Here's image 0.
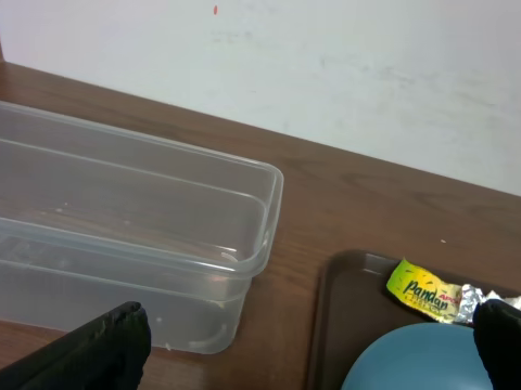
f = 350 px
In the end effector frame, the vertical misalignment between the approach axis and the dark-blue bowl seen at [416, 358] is 15.4 cm down.
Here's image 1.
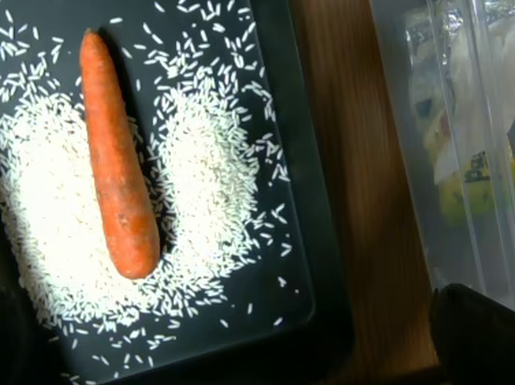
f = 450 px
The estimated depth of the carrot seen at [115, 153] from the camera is 23.8 cm.
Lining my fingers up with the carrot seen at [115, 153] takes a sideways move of 5.7 cm left.
